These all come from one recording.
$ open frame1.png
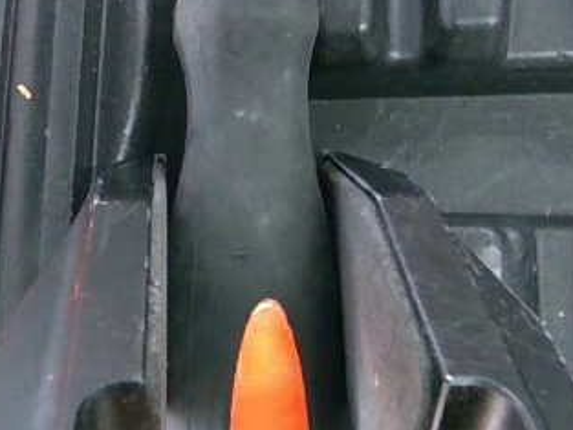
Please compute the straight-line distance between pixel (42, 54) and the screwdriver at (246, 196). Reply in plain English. Close to 37 mm.
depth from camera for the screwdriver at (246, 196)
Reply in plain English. Around 81 mm.
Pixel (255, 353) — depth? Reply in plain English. Maybe 77 mm.
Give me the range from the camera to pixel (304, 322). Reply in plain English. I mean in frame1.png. Roughly 80 mm.
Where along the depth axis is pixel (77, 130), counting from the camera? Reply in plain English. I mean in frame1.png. Estimated at 93 mm.
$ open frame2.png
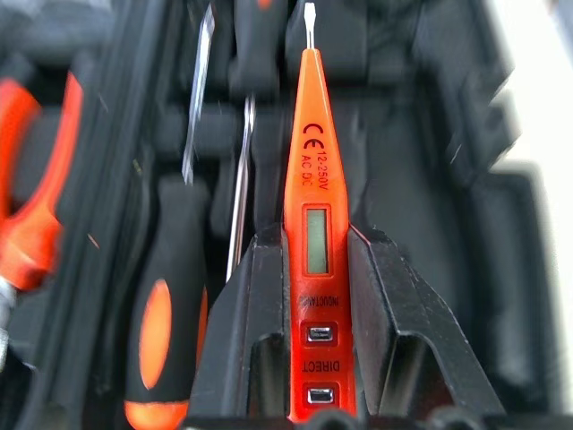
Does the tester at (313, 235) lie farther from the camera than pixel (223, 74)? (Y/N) N
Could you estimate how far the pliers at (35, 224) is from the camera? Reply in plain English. Close to 127 mm.
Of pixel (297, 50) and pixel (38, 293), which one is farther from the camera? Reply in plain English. Pixel (297, 50) is the farther one.
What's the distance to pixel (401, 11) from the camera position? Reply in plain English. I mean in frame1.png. I'd say 100 mm.
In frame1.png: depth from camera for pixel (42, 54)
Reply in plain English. It's roughly 94 mm from the lens.
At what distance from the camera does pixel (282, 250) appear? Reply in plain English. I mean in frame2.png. 78 mm or so.
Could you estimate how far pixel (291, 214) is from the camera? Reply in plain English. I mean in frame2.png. 94 mm.
